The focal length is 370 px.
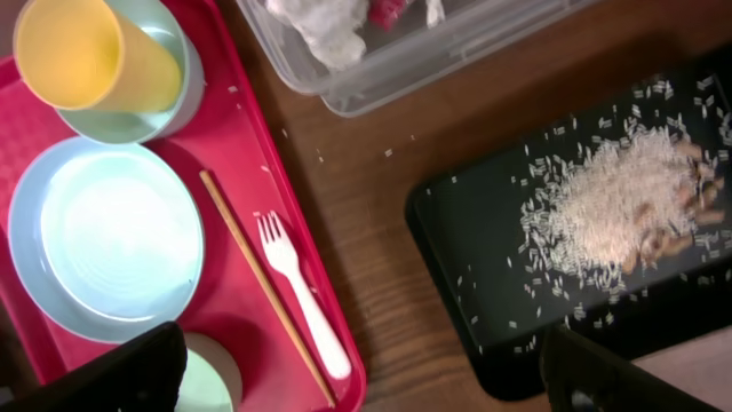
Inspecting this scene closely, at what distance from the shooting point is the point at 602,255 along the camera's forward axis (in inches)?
11.62

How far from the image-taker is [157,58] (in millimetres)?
265

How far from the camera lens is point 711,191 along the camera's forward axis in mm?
281

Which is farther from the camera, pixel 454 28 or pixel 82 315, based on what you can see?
pixel 82 315

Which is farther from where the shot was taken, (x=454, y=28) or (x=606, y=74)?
(x=606, y=74)

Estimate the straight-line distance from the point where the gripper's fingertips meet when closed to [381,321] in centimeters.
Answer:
23.8

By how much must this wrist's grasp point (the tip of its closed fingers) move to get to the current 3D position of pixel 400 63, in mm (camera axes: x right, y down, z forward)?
(26, -129, 151)

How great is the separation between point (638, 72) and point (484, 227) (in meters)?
0.167

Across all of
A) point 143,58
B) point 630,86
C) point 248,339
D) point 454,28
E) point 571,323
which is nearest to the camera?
point 454,28

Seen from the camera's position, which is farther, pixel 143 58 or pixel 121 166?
pixel 121 166

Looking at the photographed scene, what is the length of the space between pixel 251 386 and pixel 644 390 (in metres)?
0.343

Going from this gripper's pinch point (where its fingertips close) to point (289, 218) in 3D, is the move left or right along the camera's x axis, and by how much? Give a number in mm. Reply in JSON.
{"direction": "left", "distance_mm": 62}

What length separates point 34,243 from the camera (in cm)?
33.8

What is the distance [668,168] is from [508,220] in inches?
4.94

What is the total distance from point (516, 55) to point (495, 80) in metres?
0.025

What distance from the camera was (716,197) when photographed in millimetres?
281

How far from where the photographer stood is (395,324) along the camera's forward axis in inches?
12.67

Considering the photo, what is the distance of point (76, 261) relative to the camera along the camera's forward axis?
0.342m

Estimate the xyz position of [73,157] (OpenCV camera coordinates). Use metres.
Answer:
(-0.255, -0.042, 0.324)

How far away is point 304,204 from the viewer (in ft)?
1.047

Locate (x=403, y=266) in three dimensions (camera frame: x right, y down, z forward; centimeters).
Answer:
(3.4, 5.2, 31.6)

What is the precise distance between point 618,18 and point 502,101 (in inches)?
4.10

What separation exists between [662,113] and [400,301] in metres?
0.252

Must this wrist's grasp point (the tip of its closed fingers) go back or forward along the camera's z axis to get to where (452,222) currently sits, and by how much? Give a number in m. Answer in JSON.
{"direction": "forward", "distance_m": 0.211}

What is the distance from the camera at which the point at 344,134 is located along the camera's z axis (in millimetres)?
310

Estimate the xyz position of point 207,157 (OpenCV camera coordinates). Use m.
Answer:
(-0.135, -0.041, 0.322)

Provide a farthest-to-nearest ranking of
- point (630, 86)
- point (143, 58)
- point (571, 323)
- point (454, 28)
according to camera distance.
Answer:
point (571, 323) → point (630, 86) → point (143, 58) → point (454, 28)
